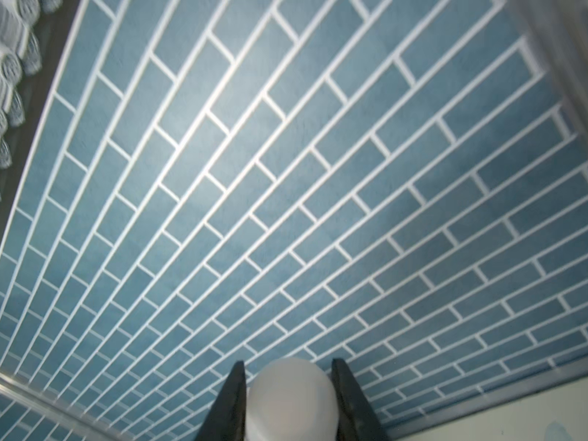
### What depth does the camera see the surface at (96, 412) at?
686 millimetres

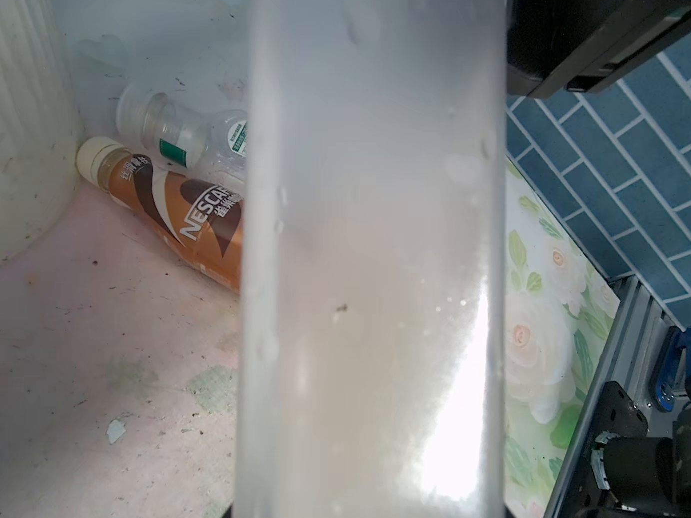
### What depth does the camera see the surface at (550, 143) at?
525 millimetres

